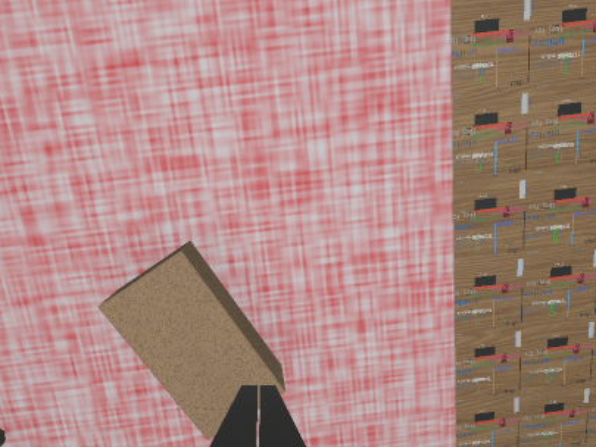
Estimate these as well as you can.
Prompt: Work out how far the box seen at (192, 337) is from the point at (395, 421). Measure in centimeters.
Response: 16.5

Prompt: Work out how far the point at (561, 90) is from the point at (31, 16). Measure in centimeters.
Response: 115.6

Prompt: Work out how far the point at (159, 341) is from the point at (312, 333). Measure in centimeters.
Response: 10.1

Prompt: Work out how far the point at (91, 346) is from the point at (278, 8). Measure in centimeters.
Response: 24.0

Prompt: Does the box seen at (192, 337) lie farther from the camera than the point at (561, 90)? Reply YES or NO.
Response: NO.

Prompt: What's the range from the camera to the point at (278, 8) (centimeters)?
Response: 23.1

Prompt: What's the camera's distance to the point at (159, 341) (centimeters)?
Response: 21.2

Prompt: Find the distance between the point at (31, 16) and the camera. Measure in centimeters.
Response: 21.5

